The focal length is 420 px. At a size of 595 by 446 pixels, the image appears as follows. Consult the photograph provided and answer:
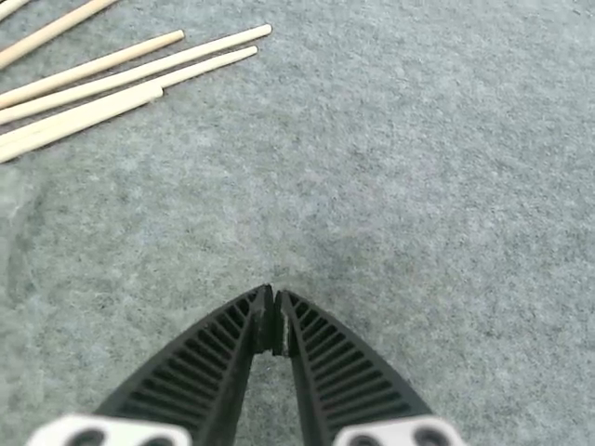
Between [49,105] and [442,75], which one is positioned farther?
[442,75]

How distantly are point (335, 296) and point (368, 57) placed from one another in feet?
0.527

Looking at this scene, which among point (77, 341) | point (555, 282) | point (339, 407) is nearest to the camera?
point (339, 407)

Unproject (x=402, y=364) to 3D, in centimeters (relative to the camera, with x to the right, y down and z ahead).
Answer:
(4.7, 6.1, 18.1)

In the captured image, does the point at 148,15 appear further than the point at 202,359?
Yes

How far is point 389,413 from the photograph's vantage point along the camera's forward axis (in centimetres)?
8.4

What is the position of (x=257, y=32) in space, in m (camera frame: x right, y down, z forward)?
(-0.021, -0.113, 0.250)

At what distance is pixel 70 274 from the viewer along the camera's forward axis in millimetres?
167

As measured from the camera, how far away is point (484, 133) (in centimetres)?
25.8

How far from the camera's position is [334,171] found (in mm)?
218

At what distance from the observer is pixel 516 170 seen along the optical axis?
250mm

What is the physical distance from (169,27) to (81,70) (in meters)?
0.060

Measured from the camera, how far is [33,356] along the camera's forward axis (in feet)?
0.499

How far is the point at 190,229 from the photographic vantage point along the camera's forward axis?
18.7 cm

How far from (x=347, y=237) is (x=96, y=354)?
11.7cm

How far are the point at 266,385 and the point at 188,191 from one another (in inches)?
3.60

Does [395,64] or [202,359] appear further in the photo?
[395,64]

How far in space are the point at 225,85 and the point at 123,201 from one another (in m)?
0.087

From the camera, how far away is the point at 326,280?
19.1 cm

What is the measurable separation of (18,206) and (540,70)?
33.4cm

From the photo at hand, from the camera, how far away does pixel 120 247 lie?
0.176m

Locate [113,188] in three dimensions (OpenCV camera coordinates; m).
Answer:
(-0.079, -0.015, 0.187)

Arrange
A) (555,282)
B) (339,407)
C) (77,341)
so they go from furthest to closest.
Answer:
(555,282) → (77,341) → (339,407)
